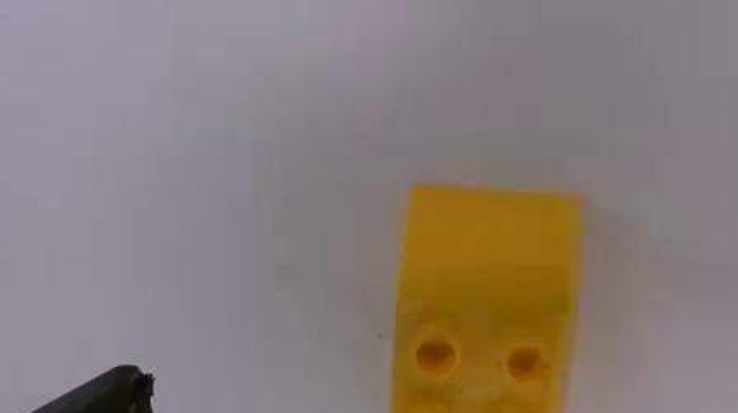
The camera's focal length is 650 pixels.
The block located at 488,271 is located 2.2 cm from the end effector's fingertips.
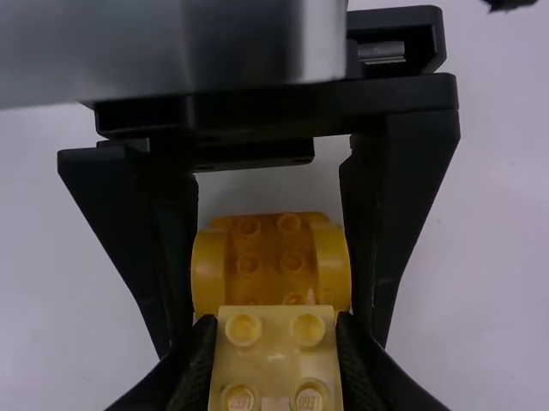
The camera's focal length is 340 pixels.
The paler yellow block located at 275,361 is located 1.0 cm from the end effector's fingertips.
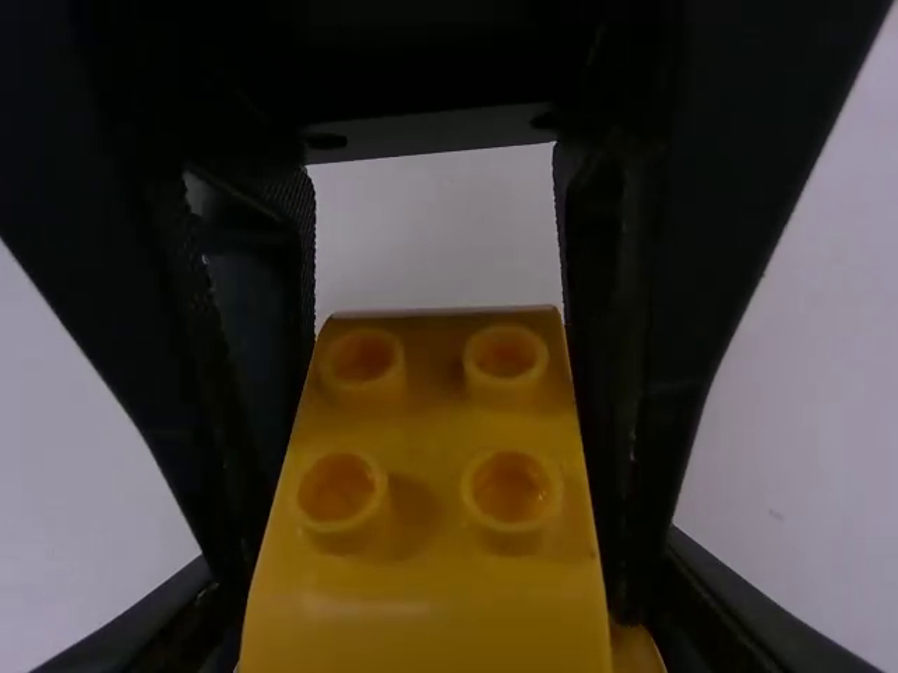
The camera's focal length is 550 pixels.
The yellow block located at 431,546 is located 4.4 cm from the end effector's fingertips.
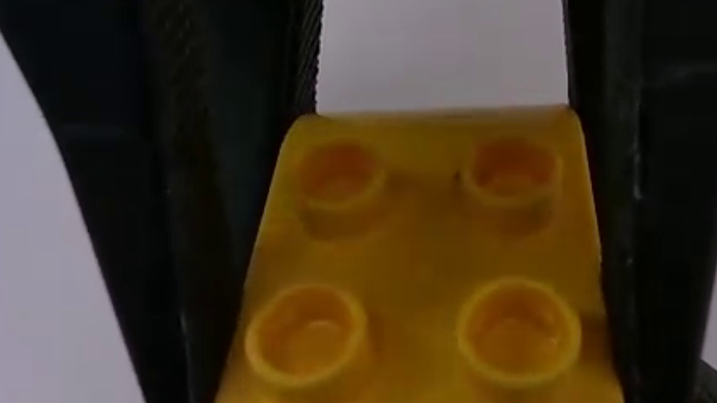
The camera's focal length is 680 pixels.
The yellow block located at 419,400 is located 4.6 cm from the end effector's fingertips.
